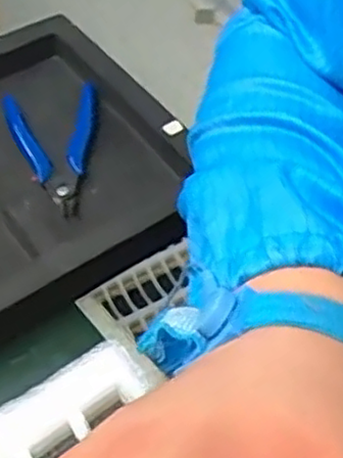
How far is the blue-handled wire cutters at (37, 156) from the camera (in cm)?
48.8
